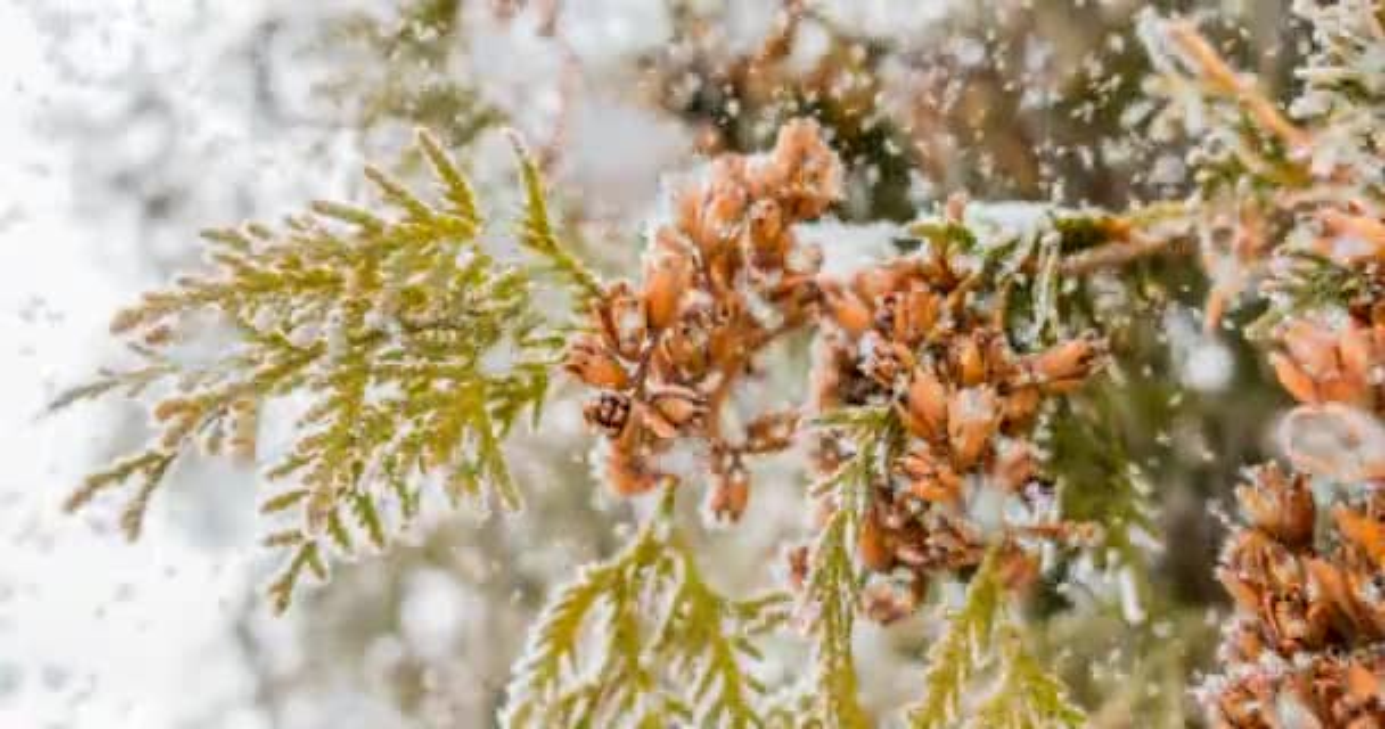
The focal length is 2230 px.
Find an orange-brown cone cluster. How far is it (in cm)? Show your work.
Position in the image: (707, 317)
Endpoints: (625, 490), (802, 121)
Apparent size = sqrt((802 - 625)^2 + (490 - 121)^2) = 409 px
Actual size: about 4.9 cm
Depth = focal length * actual size / apparent size = 2230 * 4.9 / 409 = 26.7 cm
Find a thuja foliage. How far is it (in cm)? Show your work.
Position in the image: (347, 367)
Endpoints: (69, 500), (529, 295)
Apparent size = sqrt((529 - 69)^2 + (500 - 295)^2) = 504 px
Actual size: about 6.2 cm
Depth = focal length * actual size / apparent size = 2230 * 6.2 / 504 = 27.4 cm
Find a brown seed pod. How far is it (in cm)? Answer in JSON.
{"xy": [971, 424], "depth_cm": 25.9}
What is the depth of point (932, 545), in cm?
27.1
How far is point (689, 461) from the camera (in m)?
0.275
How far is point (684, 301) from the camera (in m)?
0.263
